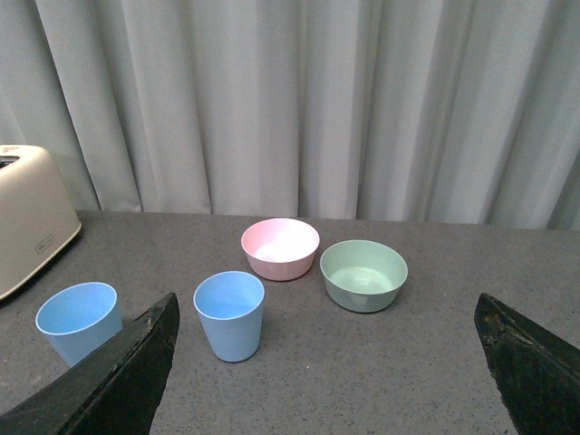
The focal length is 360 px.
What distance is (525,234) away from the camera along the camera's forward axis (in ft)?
2.160

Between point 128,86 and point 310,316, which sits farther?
point 128,86

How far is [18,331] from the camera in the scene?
1.516 feet

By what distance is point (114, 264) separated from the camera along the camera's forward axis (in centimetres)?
58.2

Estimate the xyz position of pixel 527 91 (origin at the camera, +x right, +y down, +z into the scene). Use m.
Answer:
(0.383, -0.211, 0.577)

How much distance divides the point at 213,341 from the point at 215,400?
0.059m

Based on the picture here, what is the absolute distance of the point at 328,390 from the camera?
38.5 cm

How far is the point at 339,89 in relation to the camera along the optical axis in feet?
1.909

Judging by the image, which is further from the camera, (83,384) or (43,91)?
(43,91)

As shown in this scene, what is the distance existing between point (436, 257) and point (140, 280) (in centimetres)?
47.1

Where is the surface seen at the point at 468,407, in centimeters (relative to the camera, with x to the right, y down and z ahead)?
(18.2, 19.0, 36.7)

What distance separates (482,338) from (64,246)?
2.260ft

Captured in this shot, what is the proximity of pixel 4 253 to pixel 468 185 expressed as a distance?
0.757m

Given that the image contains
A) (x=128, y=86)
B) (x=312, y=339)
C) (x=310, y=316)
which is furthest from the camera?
(x=128, y=86)

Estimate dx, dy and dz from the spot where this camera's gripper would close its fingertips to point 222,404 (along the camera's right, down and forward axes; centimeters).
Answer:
(-7.8, 16.7, 27.1)

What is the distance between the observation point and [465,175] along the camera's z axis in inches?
26.29

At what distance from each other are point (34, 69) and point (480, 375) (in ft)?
2.536

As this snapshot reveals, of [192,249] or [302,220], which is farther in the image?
[302,220]

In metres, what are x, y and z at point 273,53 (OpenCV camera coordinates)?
(-0.026, -0.258, 0.551)

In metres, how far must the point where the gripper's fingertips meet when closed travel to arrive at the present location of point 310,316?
0.392

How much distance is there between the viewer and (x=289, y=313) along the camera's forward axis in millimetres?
483

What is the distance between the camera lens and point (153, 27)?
1.733ft

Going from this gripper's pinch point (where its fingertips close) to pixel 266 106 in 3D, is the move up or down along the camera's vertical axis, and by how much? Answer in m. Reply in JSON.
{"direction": "up", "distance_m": 0.211}

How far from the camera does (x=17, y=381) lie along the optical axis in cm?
39.9

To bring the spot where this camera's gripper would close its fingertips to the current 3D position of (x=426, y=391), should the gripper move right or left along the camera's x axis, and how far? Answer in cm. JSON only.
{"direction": "right", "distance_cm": 13.7}

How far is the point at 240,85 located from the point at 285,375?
0.437 m

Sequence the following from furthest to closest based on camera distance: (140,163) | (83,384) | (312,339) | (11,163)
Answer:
1. (140,163)
2. (11,163)
3. (312,339)
4. (83,384)
